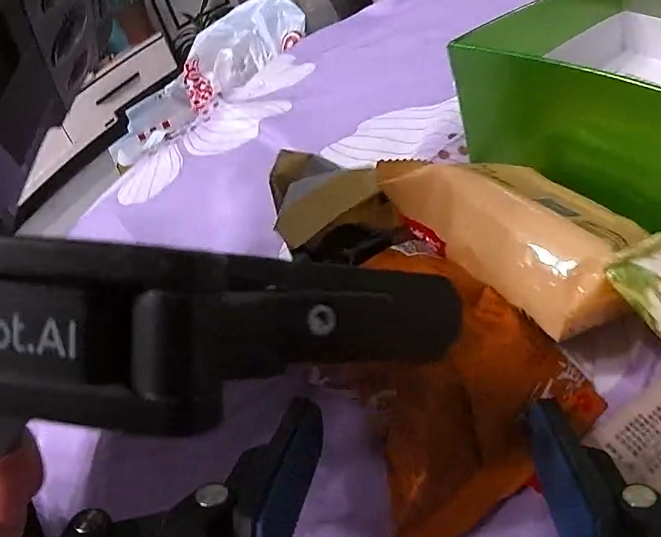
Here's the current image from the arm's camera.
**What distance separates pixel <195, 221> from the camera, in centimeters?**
about 25.7 cm

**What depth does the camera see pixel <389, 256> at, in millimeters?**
about 132 mm

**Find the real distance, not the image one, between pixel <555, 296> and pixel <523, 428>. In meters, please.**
about 0.036 m

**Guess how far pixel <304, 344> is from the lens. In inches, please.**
about 2.9 in

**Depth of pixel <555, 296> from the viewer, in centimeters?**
about 10.2 cm

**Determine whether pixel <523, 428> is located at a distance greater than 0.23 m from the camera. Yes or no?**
no

